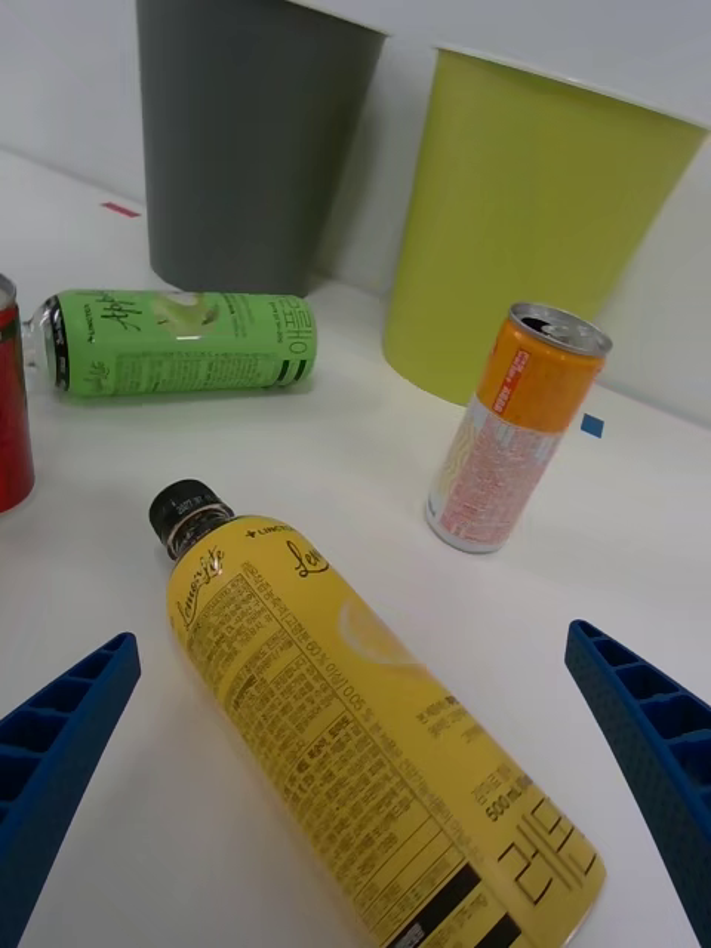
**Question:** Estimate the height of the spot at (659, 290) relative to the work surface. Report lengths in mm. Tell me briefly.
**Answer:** Measured up from the work surface, the spot at (659, 290) is at 102 mm.

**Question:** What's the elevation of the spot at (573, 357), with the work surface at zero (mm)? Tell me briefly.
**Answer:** Measured up from the work surface, the spot at (573, 357) is at 129 mm.

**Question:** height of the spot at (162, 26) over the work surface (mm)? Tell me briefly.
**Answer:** The spot at (162, 26) is 189 mm above the work surface.

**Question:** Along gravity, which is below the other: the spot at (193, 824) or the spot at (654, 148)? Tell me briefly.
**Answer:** Of the spot at (193, 824) and the spot at (654, 148), the spot at (193, 824) is lower.

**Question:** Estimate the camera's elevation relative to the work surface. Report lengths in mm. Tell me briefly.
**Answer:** The lens's height over the work surface is 218 mm.

